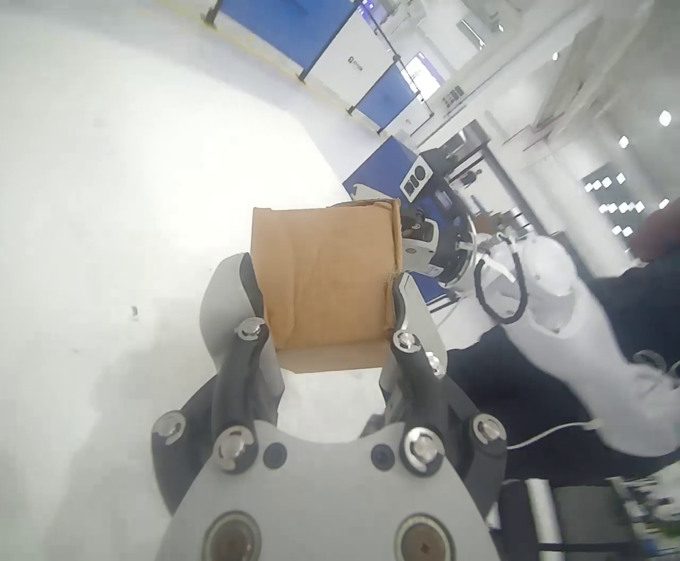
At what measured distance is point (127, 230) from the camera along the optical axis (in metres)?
0.210

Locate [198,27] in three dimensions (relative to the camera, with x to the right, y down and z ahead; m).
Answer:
(-1.194, -2.297, 2.118)

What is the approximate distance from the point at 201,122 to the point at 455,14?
722.0 cm

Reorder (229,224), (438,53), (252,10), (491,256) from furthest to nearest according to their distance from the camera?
(438,53) > (252,10) > (229,224) > (491,256)

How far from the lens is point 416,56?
17.064 feet

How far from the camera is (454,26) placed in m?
4.728

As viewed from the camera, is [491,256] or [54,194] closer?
[54,194]

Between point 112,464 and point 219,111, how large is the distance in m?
0.469

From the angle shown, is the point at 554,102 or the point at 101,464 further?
the point at 554,102

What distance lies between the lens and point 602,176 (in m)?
5.219

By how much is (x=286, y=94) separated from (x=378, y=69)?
189.3 cm

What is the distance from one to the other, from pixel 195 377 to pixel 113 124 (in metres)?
0.275

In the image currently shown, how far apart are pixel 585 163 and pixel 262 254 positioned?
8.332 metres

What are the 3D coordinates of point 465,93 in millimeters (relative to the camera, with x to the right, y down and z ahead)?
(2643, -3644, 4743)

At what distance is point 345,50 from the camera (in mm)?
3186

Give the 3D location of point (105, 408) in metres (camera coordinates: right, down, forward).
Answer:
(-0.137, 0.079, 0.146)

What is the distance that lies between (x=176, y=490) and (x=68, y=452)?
5.39 inches

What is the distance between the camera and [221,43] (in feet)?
7.443

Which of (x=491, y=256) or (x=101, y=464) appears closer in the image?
(x=101, y=464)

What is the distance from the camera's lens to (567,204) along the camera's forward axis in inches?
218.80

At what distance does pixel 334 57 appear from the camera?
126.12 inches

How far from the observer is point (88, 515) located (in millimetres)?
117

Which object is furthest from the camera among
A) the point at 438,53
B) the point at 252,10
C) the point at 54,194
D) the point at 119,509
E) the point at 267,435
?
the point at 438,53
